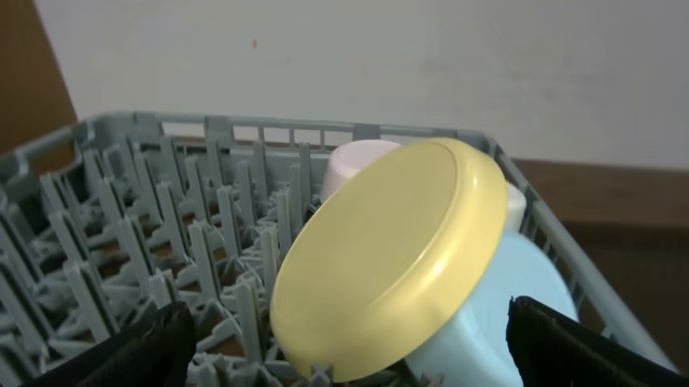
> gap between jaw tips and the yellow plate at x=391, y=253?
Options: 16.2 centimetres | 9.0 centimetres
9.0 centimetres
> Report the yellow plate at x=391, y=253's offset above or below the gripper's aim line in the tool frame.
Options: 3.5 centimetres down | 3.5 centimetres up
3.5 centimetres down
